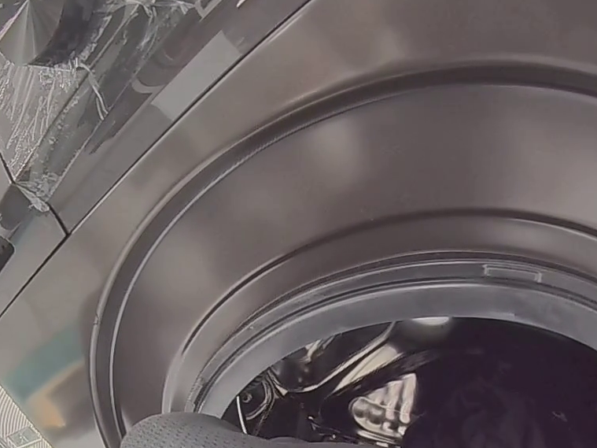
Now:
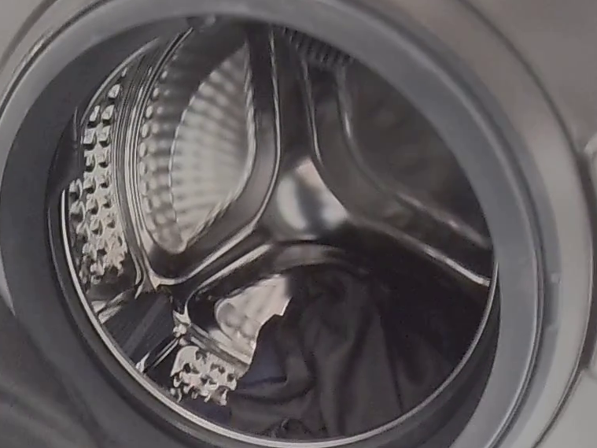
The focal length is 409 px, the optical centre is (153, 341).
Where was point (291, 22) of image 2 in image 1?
[552, 328]
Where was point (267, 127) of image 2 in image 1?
hidden
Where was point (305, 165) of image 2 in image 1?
hidden
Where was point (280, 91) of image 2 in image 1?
hidden
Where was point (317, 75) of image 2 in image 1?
hidden
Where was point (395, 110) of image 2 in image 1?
hidden
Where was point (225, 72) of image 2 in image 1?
hidden
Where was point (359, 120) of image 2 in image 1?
hidden
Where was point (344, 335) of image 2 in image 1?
out of view
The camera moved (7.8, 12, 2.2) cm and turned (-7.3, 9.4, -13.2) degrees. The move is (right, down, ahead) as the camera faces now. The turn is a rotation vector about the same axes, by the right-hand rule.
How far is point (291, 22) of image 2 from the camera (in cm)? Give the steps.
Same point in image 1: (552, 328)
Lens distortion: too large to triangulate
Estimated depth ≈ 11.3 cm
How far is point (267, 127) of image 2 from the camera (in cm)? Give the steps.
Same point in image 1: hidden, so can't triangulate
Estimated depth ≈ 38.4 cm
